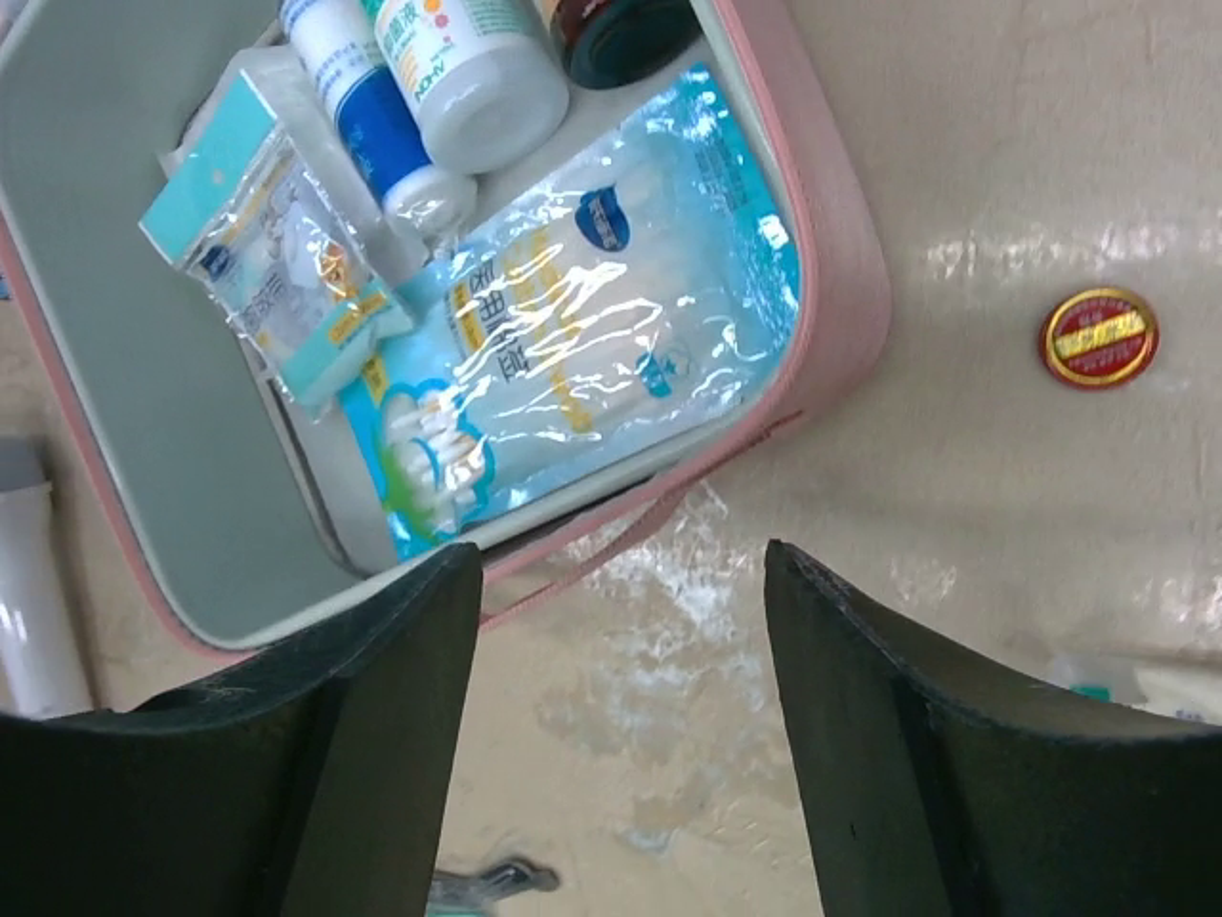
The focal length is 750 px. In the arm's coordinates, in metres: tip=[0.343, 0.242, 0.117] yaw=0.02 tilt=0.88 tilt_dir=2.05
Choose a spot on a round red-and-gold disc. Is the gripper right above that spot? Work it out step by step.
Round red-and-gold disc: at (1098, 337)
Where the gripper would land: (771, 495)
Offset right in the image ~ 0.086 m
Offset up in the image ~ 0.047 m
Image right, in the arm's axes = (cos(yaw), sin(yaw)) = (cos(0.02), sin(0.02)) = (1.000, 0.020)
Image up, in the arm's axes = (-sin(yaw), cos(yaw)) = (-0.020, 1.000)
Move = offset right * image right + offset up * image up = 0.086 * (1.000, 0.020) + 0.047 * (-0.020, 1.000) = (0.085, 0.049) m
Goal = tip + move = (0.343, 0.242) + (0.085, 0.049) = (0.428, 0.291) m
Distance to move = sqrt(0.085**2 + 0.049**2) = 0.098 m
Lined up (within 0.02 m)? 0.098 >= 0.02, so no
